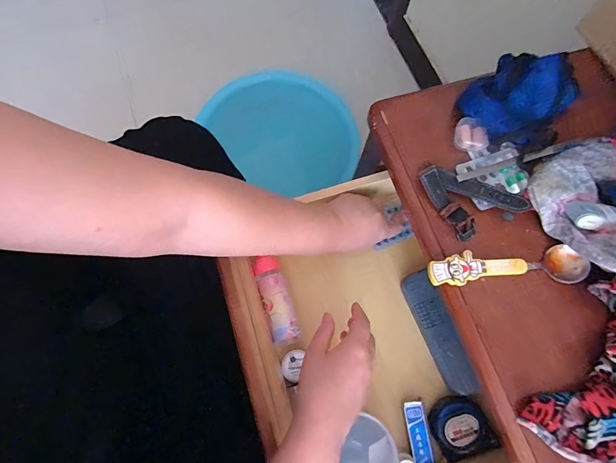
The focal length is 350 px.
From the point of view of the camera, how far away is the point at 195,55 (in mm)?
1333

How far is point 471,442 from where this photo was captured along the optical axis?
16.65 inches

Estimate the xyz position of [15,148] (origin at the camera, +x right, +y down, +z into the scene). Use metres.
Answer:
(-0.150, -0.043, 0.182)

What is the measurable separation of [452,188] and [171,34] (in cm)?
127.1

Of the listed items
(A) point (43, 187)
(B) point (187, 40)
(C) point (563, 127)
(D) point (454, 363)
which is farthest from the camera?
(B) point (187, 40)

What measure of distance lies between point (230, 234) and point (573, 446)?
0.348 m

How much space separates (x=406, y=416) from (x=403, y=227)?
0.814ft

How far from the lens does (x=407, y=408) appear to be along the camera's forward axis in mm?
443

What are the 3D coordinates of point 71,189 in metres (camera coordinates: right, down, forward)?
(-0.135, -0.024, 0.202)

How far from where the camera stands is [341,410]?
311 millimetres

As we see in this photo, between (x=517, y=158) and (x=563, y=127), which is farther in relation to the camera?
(x=563, y=127)

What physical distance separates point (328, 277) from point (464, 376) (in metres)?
0.211

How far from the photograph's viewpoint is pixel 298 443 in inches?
11.43

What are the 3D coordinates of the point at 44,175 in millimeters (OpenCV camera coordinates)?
(-142, -30, 191)

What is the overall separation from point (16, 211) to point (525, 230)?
424 mm

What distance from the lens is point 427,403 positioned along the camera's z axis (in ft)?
1.492

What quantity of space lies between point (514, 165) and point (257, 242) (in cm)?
29.2

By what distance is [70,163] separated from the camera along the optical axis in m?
0.207

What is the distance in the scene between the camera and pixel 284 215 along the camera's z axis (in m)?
0.341

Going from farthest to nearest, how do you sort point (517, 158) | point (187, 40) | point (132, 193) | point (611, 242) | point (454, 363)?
point (187, 40), point (454, 363), point (517, 158), point (611, 242), point (132, 193)

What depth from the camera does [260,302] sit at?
473 mm

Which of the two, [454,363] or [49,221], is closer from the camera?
[49,221]

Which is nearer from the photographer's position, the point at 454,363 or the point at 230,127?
the point at 454,363
